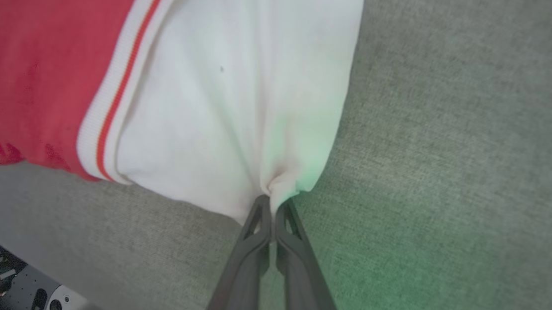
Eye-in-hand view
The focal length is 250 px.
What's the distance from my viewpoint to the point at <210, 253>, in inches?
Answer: 4.2
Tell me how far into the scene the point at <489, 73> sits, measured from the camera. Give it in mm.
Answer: 89
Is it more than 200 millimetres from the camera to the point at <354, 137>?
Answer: no
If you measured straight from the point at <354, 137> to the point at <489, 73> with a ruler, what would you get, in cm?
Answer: 5.3
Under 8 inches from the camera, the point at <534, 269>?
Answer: yes
